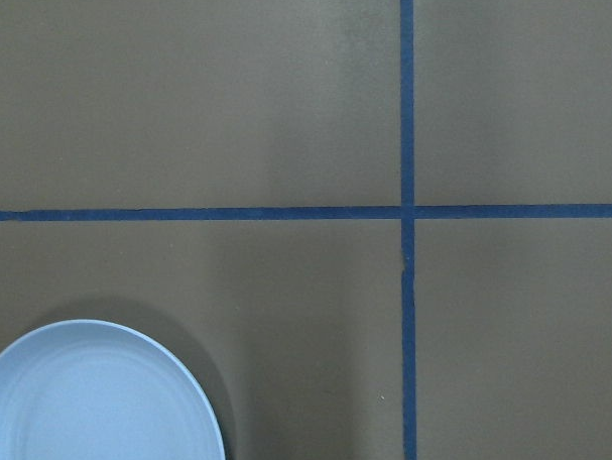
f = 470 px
**Question:** quick q: the point at (605,296) farther from cam than the point at (51,367)?
**Answer:** nope

**Question:** Calculate the distance from the point at (605,296) to the point at (339,246).
**Answer:** 19.9 centimetres

**Question:** Is the camera more than 50 centimetres away from the point at (339,246)?
**Answer:** nope

